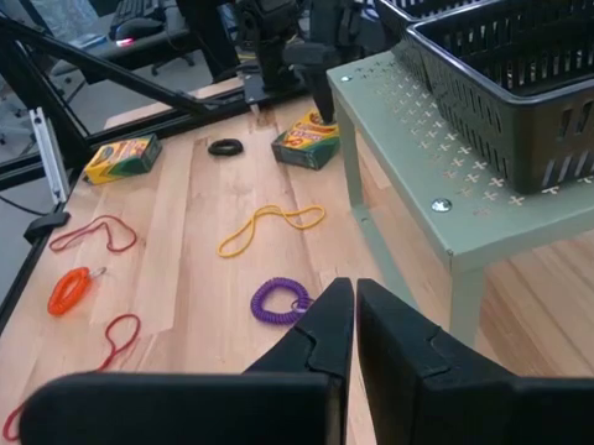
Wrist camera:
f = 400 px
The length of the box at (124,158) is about 12cm.
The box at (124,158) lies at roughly 60cm from the camera.
